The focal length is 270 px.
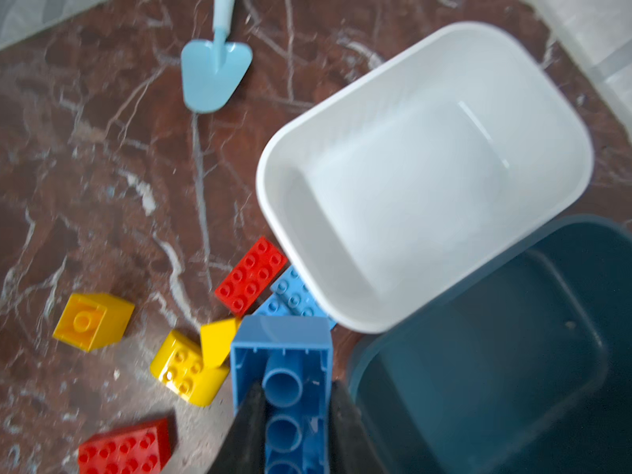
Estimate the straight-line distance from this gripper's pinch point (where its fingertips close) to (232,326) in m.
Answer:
0.134

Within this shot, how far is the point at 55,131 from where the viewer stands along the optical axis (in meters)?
0.255

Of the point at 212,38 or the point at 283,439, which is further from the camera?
the point at 212,38

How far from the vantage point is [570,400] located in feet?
0.828

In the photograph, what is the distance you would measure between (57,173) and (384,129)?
335mm

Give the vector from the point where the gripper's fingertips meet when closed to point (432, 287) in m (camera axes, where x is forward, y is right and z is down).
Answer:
(0.108, 0.093, -0.017)

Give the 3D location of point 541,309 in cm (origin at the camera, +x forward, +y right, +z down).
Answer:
(26.3, 20.5, 6.2)

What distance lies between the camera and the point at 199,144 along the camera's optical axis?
0.870ft

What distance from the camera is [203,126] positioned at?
0.882 feet

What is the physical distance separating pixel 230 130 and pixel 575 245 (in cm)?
32.4

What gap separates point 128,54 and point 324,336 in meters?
0.352

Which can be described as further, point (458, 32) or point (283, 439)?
point (458, 32)

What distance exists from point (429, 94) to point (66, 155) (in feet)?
1.234

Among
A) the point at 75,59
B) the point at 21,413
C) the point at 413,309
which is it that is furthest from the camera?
the point at 75,59

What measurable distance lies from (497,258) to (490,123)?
14.9cm

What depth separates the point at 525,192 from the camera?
0.254 meters

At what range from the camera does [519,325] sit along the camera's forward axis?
259 millimetres

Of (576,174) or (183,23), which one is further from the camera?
(183,23)

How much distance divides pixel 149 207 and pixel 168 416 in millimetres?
182

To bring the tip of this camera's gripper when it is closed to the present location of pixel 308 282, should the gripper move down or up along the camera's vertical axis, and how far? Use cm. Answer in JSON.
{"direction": "up", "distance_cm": 2.1}

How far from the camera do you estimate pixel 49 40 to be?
0.270 metres

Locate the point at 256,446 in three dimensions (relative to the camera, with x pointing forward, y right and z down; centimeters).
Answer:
(6.6, -1.5, 4.9)

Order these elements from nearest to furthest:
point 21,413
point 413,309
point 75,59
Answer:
point 413,309 → point 21,413 → point 75,59

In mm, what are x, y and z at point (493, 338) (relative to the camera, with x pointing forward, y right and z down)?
(255, 158, 86)

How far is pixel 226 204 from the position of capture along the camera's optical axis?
25.8 centimetres

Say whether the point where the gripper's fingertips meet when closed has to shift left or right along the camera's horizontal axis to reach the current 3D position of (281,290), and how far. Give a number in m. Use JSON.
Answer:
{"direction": "left", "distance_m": 0.023}

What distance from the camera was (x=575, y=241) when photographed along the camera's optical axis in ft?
0.778
